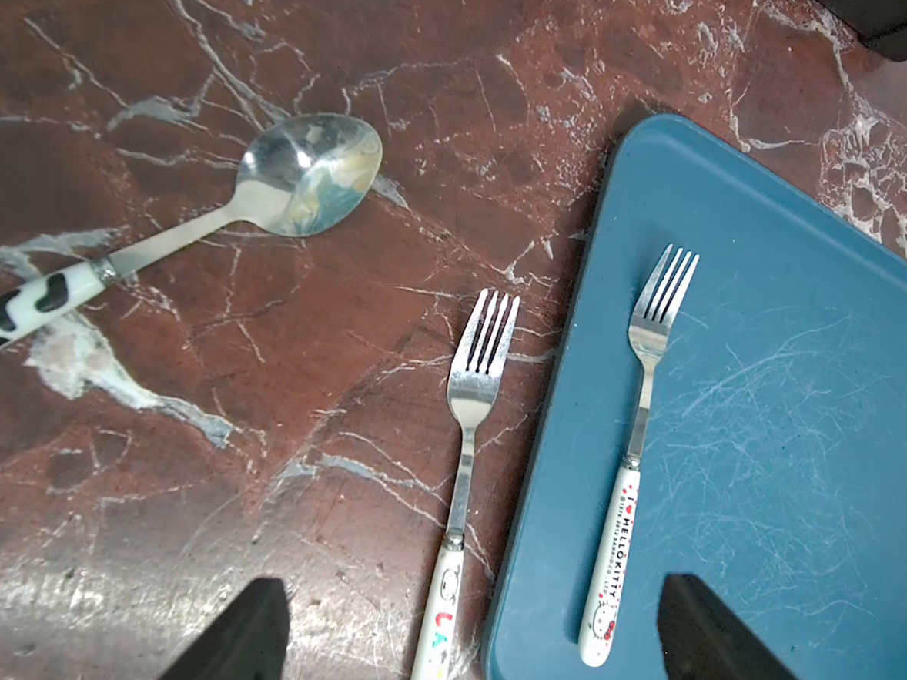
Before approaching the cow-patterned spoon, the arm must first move 5 centimeters to the left and 5 centimeters up.
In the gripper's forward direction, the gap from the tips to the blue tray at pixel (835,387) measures 19 centimeters.
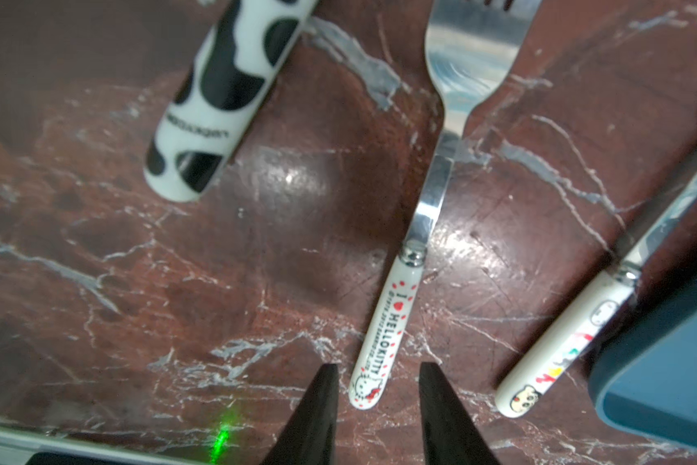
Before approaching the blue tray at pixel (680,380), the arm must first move 14 centimeters to the right and 3 centimeters down.
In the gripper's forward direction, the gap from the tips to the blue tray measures 2 centimeters.
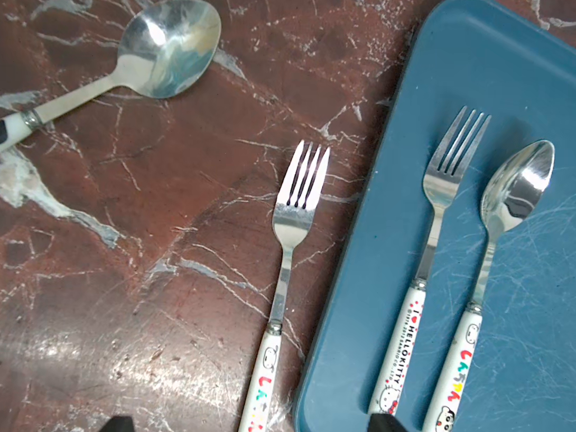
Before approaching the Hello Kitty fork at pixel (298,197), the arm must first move 3 centimeters to the right and 1 centimeter up.
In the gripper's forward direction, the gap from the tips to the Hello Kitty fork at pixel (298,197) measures 12 centimeters.
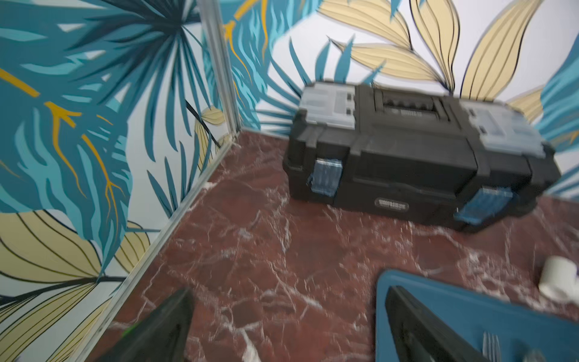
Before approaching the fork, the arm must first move 30 centimeters to the right and 25 centimeters down.
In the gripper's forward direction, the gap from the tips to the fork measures 10 centimeters.
